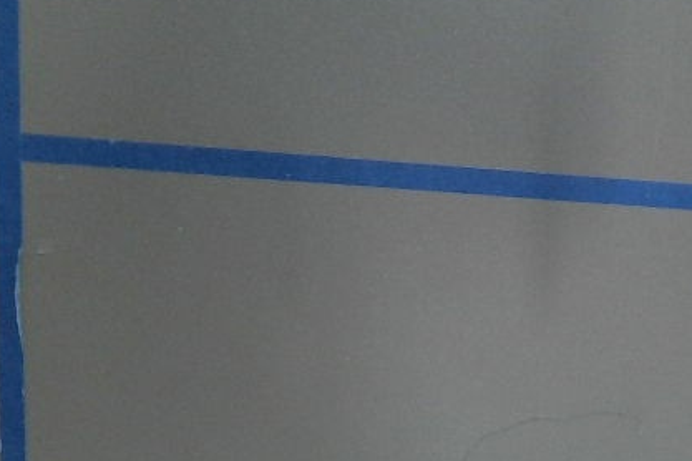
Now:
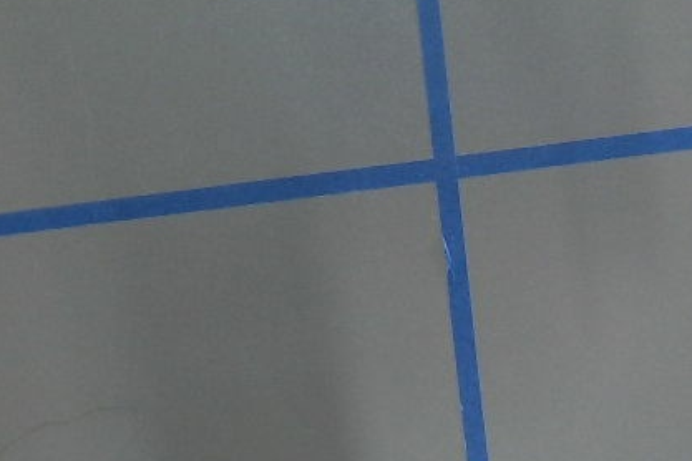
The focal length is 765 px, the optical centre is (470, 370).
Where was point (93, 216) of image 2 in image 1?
[643, 198]
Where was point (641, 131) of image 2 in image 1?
out of view
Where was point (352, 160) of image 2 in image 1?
out of view
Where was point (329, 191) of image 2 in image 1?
out of view
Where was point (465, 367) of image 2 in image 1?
out of view
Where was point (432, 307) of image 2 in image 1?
out of view
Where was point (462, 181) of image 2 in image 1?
out of view
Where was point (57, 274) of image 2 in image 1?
[587, 256]
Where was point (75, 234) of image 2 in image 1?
[618, 215]
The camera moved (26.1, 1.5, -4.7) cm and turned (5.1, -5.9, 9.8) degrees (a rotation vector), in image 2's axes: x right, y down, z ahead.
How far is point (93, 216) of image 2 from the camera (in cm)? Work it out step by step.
Same point in image 1: (643, 198)
Lens distortion: small
Corrected for the turn = (643, 198) rotated by (-5.1, 5.9, -9.8) degrees = (697, 231)
Parallax in x = 697 - 93 = 604 px
Pixels from centre = 697 - 470 = 227 px
Depth = (focal length * move right - pixels from centre * move ahead) / parallax = (765 * 26.1 - 227 * (-4.7)) / 604 = (19966.5 - (-1066.9)) / 604 = 21033.4 / 604 = 34.8 cm
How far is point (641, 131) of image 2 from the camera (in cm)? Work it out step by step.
Same point in image 1: out of view, so can't triangulate
Depth by eye: about 34.5 cm
